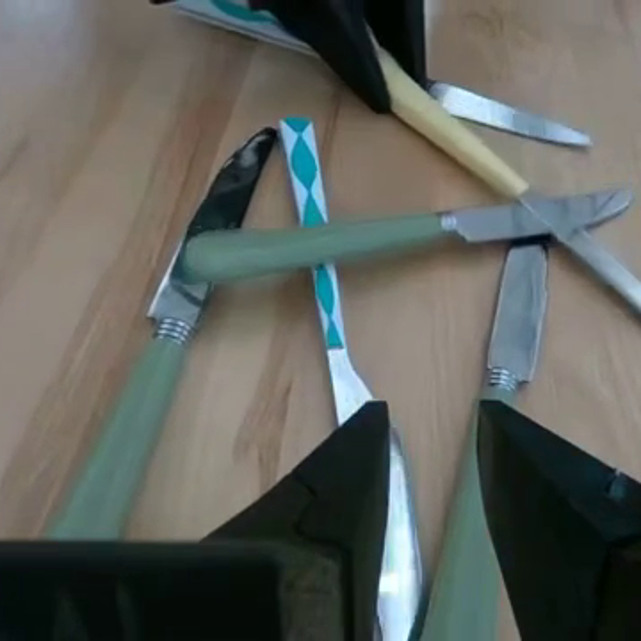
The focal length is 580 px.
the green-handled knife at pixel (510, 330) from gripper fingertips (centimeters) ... 11.3
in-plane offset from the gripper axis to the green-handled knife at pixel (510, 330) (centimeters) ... 4.0 to the right, then 2.2 down
